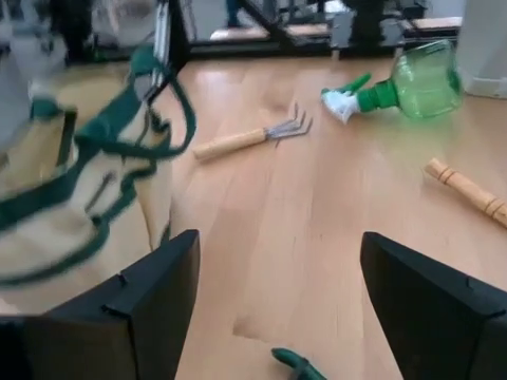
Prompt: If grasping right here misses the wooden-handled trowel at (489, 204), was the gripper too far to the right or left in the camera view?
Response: left

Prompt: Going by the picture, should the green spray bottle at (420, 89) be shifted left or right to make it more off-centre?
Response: right

